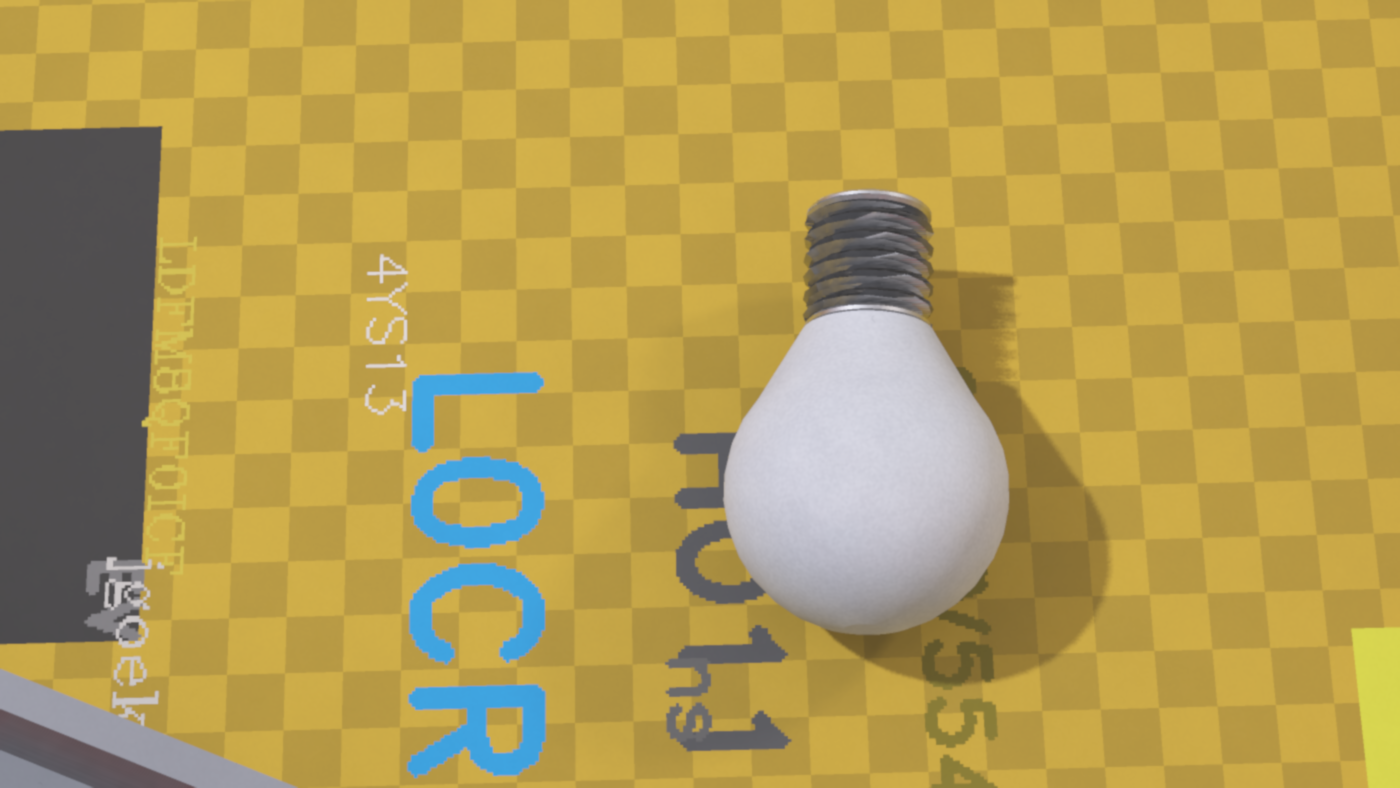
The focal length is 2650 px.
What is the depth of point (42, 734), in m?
0.461
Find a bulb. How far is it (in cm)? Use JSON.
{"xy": [867, 438], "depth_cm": 48.5}
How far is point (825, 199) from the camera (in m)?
0.520
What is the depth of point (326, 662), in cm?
52.8
